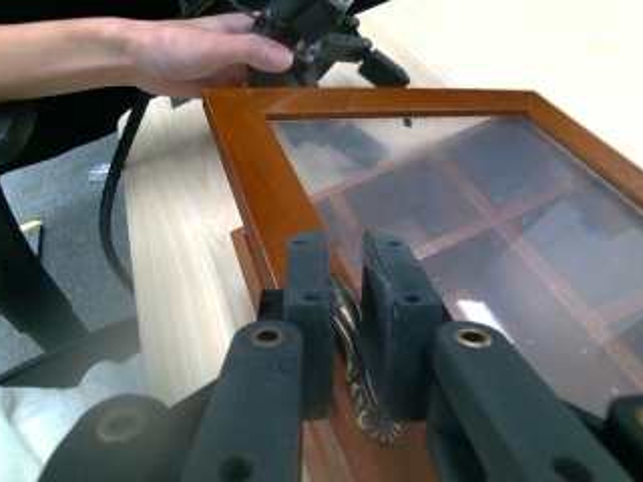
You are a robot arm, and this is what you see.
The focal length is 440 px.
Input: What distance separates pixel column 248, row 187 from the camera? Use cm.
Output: around 18.4 centimetres
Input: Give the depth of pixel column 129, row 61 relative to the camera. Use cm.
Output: around 31.6 centimetres
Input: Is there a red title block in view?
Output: no
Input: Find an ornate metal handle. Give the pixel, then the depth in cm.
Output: column 362, row 386, 9.6 centimetres
